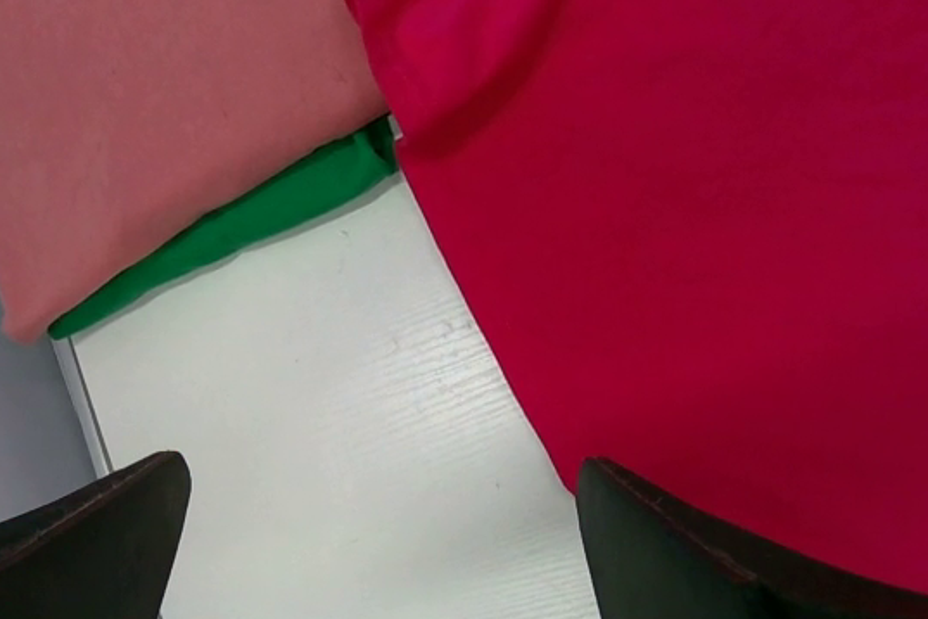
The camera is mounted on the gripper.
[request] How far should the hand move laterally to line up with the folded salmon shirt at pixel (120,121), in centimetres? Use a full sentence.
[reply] Seen from the wrist camera, the folded salmon shirt at pixel (120,121) is offset from the fingertips by 14.3 centimetres left.
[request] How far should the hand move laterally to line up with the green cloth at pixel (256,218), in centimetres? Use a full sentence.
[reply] Seen from the wrist camera, the green cloth at pixel (256,218) is offset from the fingertips by 7.4 centimetres left.
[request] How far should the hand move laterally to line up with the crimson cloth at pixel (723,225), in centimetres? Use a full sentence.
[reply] Seen from the wrist camera, the crimson cloth at pixel (723,225) is offset from the fingertips by 14.4 centimetres right.
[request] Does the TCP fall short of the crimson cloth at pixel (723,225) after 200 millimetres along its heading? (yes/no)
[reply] No.
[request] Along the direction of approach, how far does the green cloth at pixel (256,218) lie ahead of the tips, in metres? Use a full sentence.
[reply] The approach depth from the fingertips to the green cloth at pixel (256,218) is about 0.212 metres.
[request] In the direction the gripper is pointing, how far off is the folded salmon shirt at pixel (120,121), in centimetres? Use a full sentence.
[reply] Depth-wise, along the approach, the folded salmon shirt at pixel (120,121) lies in front of the fingers by 24.4 centimetres.
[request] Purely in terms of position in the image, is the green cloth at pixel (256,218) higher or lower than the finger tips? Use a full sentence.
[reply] In the image, the green cloth at pixel (256,218) appears higher than the finger tips.
